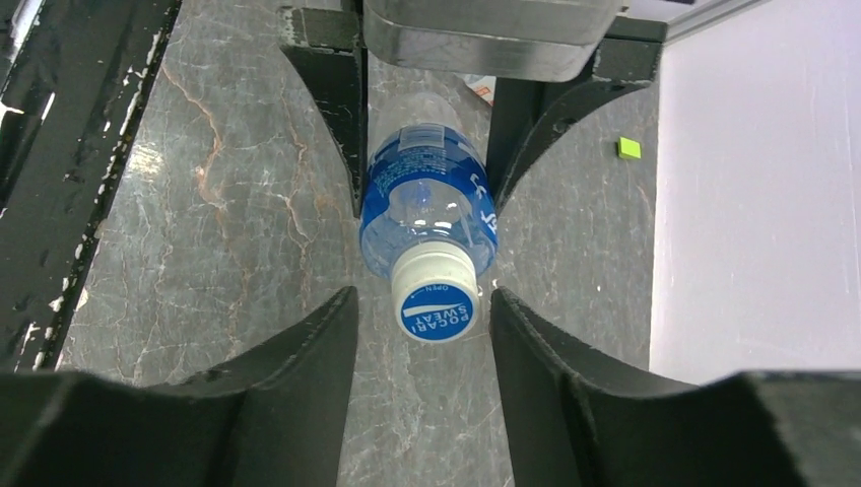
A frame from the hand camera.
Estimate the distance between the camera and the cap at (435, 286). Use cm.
14.3
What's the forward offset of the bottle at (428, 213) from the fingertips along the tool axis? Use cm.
3.7
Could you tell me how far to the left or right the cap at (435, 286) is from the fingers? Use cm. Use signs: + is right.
0.4
